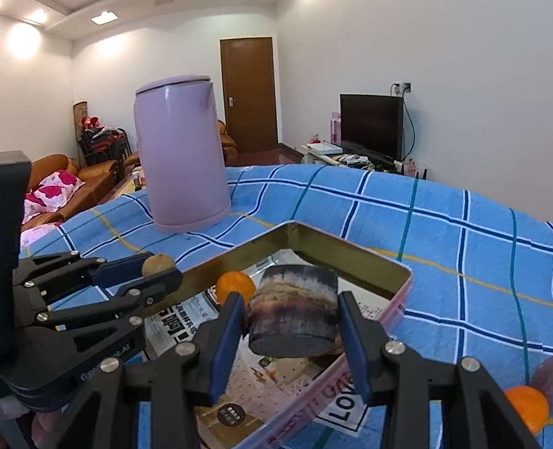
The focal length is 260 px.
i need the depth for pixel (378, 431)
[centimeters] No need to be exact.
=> 12 centimeters
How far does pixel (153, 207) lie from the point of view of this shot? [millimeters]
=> 385 millimeters
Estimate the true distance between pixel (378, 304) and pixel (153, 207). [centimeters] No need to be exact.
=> 35 centimeters
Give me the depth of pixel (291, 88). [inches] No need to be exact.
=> 140 inches
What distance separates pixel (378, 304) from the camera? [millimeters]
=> 220 millimeters
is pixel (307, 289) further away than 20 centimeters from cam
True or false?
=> false
